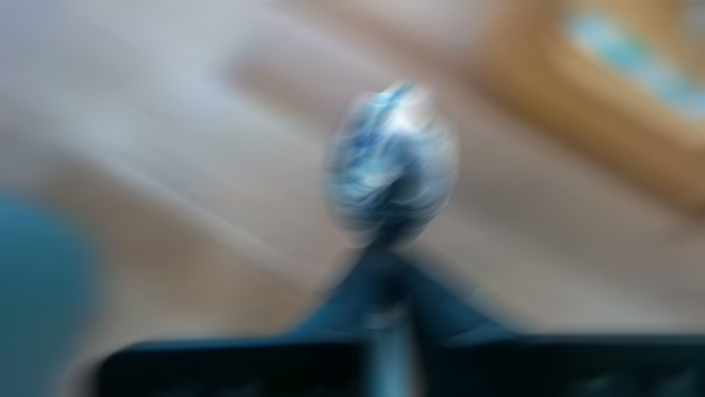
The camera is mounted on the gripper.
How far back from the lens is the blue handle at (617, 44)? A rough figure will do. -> 15 centimeters
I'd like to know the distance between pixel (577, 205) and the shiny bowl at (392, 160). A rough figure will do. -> 10 centimeters
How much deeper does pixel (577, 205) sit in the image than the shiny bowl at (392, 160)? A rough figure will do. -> 5 centimeters
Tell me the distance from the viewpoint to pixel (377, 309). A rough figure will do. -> 7 centimeters
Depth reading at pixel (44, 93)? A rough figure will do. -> 15 centimeters
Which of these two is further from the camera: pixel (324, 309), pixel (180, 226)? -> pixel (180, 226)
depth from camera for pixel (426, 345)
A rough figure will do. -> 7 centimeters
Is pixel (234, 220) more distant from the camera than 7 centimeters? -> yes
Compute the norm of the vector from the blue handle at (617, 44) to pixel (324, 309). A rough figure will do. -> 17 centimeters
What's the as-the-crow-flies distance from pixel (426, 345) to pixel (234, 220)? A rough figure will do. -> 11 centimeters
